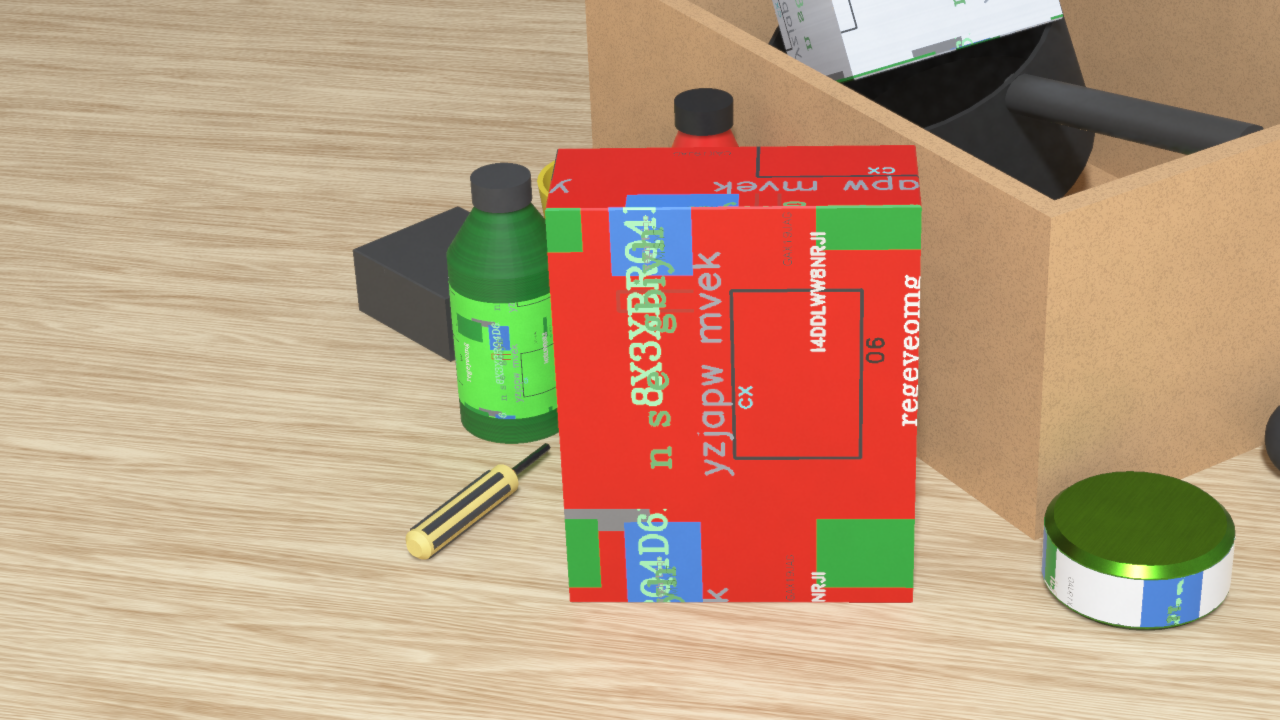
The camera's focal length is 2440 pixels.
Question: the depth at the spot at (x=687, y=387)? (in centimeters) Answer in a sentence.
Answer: It's roughly 105.9 cm from the lens.

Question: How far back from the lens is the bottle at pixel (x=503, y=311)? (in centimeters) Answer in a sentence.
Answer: I'd say 120.3 cm.

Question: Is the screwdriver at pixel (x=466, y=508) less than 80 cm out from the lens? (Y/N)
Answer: N

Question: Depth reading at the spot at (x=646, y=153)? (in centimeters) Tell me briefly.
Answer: Roughly 106.3 cm from the viewpoint.

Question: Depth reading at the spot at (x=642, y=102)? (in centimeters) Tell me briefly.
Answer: About 135.3 cm.

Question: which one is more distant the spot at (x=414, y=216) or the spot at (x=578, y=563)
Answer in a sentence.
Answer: The spot at (x=414, y=216) is the more distant one.

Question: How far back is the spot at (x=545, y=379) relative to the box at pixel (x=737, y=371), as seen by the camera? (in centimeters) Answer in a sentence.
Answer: Depth difference is 17.6 cm.

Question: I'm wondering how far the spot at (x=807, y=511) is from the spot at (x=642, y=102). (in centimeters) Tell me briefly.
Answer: Just about 34.7 cm.

